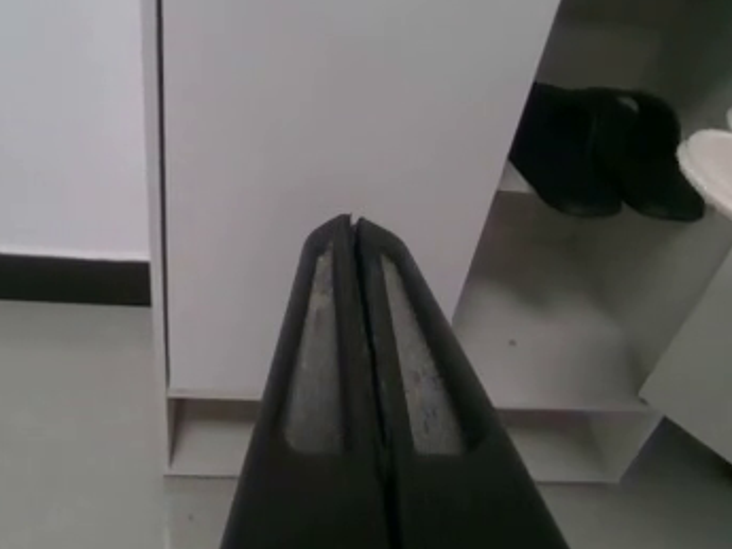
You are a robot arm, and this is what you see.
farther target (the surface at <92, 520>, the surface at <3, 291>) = The surface at <3, 291>.
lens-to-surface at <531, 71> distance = 480 mm.
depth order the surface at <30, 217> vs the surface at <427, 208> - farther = The surface at <30, 217>.
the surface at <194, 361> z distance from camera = 607 mm.
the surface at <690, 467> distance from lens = 912 mm.
